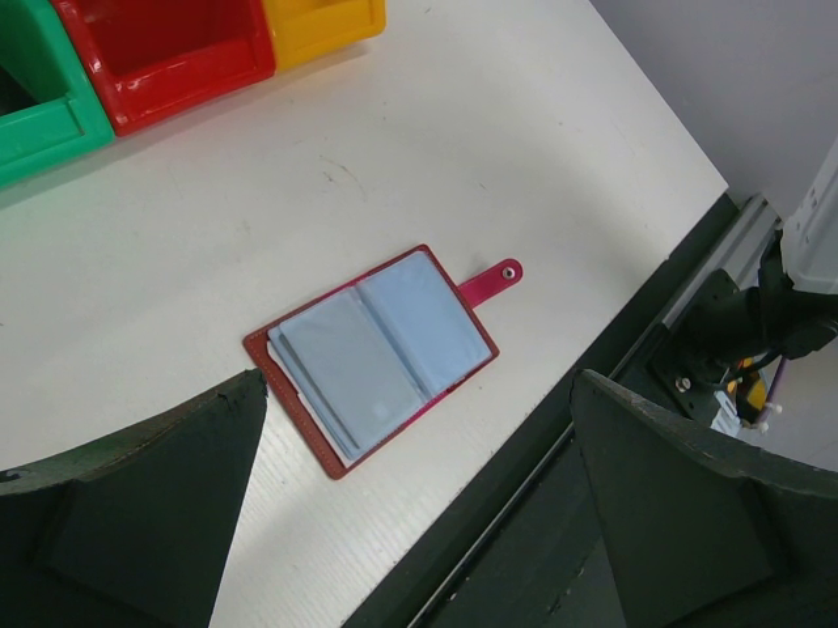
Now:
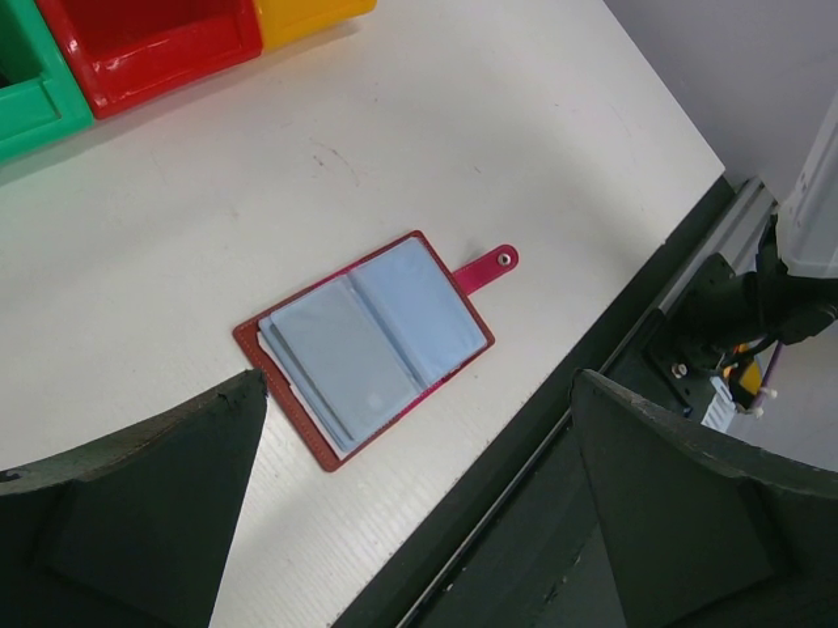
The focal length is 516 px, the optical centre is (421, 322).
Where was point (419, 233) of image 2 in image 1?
[425, 247]
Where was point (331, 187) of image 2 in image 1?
[340, 202]
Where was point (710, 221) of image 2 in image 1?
[713, 238]
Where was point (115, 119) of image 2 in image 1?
[135, 136]
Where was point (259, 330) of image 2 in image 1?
[269, 339]
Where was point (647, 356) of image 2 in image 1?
[651, 370]
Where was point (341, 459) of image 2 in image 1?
[346, 467]
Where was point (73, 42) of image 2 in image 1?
[98, 63]
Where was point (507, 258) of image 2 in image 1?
[511, 272]
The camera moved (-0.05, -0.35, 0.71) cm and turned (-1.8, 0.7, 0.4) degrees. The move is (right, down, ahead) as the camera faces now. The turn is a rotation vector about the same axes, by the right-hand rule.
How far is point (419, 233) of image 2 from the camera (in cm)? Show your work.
In image 1: (425, 247)
Lens distortion: small
Without the rotation = (425, 247) rotated by (1.8, -0.7, -0.4) degrees = (418, 230)
Parallax in y = 230 - 233 = -3 px, too small to triangulate
Depth ≈ 38.1 cm
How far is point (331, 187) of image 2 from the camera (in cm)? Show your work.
In image 1: (340, 202)
Lens distortion: small
Without the rotation = (340, 202) rotated by (1.8, -0.7, -0.4) degrees = (332, 185)
Parallax in y = 185 - 187 = -2 px, too small to triangulate
Depth ≈ 36.4 cm
